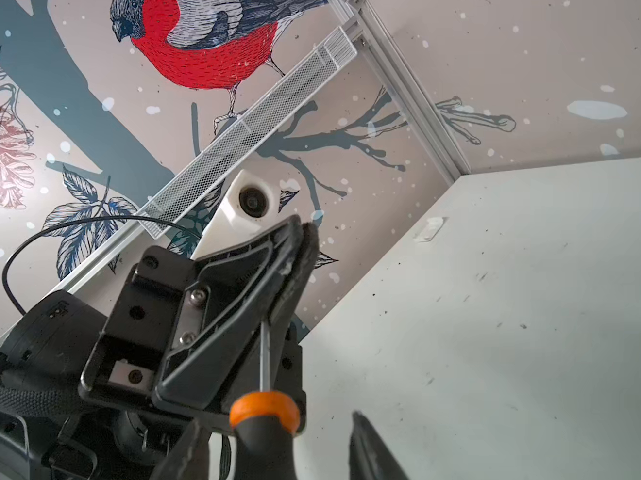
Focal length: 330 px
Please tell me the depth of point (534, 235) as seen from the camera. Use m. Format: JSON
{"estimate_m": 0.459}
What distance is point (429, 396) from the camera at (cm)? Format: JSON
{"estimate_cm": 37.4}
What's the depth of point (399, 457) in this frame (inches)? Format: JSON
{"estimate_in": 13.4}
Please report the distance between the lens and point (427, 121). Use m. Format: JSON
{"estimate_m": 0.713}
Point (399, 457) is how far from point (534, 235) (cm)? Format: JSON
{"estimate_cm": 31.0}
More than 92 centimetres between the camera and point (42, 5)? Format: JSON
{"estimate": false}
